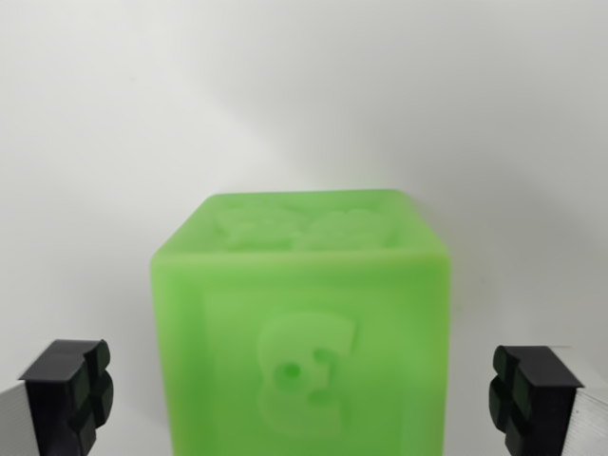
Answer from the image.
Which is closer to where the photo was taken from, point (471, 238) or point (234, 272)? Answer in a sentence.
In the comparison between point (471, 238) and point (234, 272), the closer to the camera is point (234, 272).

Which is closer to where the photo was taken from, point (557, 261) or point (384, 351)? Answer in a sentence.
In the comparison between point (557, 261) and point (384, 351), the closer to the camera is point (384, 351).

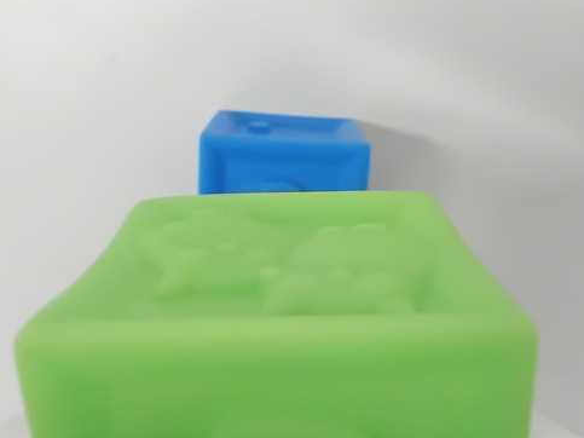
Which is closer to where the photo was taken from, point (537, 405) or point (294, 69)? Answer in a sentence.
In the comparison between point (537, 405) and point (294, 69), the closer to the camera is point (294, 69).

